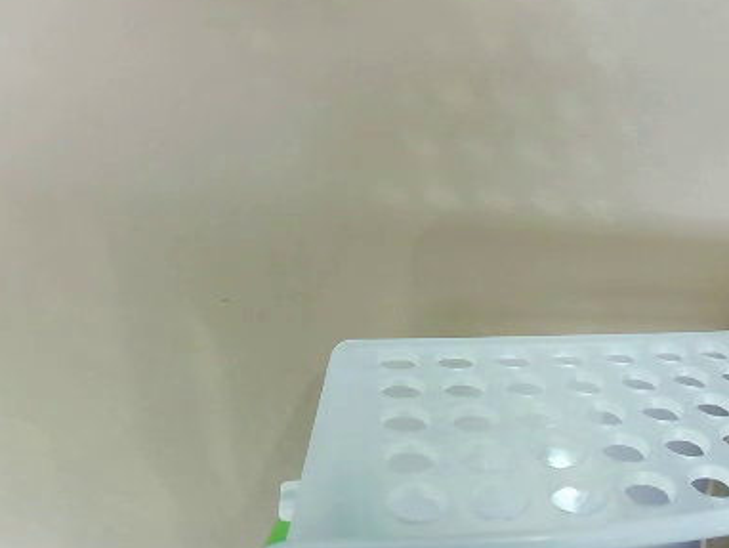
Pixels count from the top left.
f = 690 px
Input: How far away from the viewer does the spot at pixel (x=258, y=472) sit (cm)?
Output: 18.9cm
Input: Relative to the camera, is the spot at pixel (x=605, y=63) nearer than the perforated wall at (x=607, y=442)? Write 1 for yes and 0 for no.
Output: 0
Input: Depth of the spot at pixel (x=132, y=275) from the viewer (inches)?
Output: 6.6in
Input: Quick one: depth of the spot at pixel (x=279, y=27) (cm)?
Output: 14.3cm
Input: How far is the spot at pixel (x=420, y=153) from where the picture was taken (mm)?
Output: 153mm
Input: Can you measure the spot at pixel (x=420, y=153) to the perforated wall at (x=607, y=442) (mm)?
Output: 76mm
